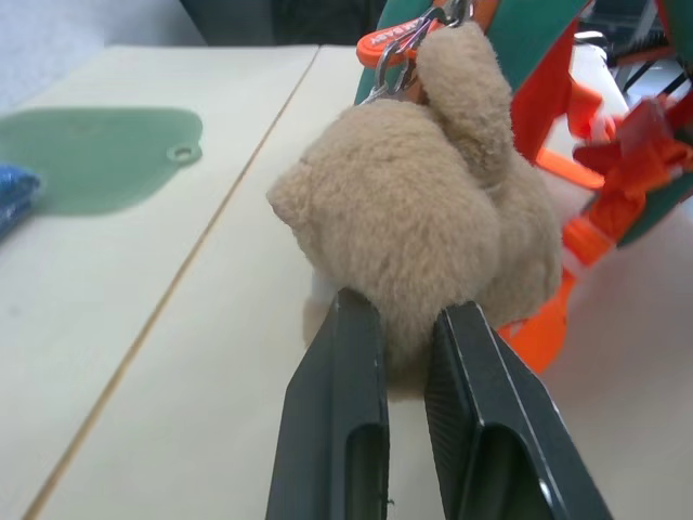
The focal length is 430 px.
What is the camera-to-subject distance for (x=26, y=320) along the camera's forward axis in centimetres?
28.2

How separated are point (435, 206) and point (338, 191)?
20 mm

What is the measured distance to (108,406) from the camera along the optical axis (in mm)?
236

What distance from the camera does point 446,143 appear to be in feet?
0.302

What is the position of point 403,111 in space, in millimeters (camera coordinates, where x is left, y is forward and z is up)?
(-13, 95, 34)

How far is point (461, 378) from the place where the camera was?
0.212ft

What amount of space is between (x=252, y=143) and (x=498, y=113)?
36.7 cm

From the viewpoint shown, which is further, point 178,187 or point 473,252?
point 178,187

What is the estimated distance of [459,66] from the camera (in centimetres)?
9.0

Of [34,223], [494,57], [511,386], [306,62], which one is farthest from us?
[306,62]

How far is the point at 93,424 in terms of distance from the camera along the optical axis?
0.752 ft

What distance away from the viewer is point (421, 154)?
0.087 m

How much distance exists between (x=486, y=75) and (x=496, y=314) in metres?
0.056

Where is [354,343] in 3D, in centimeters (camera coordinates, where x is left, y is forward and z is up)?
(-0.1, 6.6, -1.3)

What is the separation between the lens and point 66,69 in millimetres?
608

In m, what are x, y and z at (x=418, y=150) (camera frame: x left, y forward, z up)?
(-0.015, 0.088, 0.023)

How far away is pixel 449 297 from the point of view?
7.7 centimetres

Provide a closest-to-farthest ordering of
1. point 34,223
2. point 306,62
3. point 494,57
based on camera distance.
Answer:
point 494,57 → point 34,223 → point 306,62

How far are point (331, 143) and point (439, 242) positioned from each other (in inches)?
1.36

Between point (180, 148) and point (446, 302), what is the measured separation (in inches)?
15.96

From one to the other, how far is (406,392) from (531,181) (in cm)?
6.1

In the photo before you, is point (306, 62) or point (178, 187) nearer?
point (178, 187)
